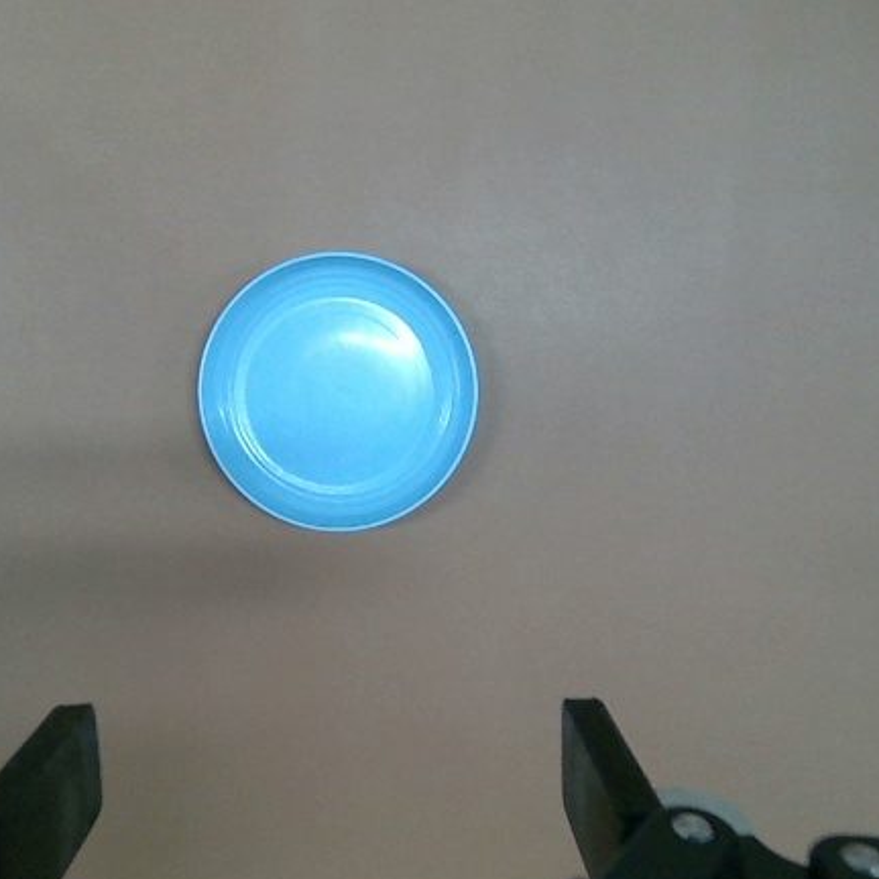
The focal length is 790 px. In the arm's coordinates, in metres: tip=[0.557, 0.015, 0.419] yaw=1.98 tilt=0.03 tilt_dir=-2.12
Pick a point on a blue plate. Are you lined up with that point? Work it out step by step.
Blue plate: at (336, 391)
Spot straight below the gripper: (375, 455)
Error right in the image ≈ -0.028 m
Error up in the image ≈ 0.047 m
Image right, in the arm's axes = (cos(yaw), sin(yaw)) = (cos(1.98), sin(1.98)) = (-0.398, 0.917)
Image up, in the arm's axes = (-sin(yaw), cos(yaw)) = (-0.917, -0.398)
Move = error right · image right + error up · image up = -0.028 · (-0.398, 0.917) + 0.047 · (-0.917, -0.398) = (-0.032, -0.044) m
Target = tip + move = (0.557, 0.015) + (-0.032, -0.044) = (0.525, -0.029) m
Length of the move = √((-0.032)² + (-0.044)²) = 0.054 m
Lined up (within 0.02 m)? 0.054 ≥ 0.02, so no
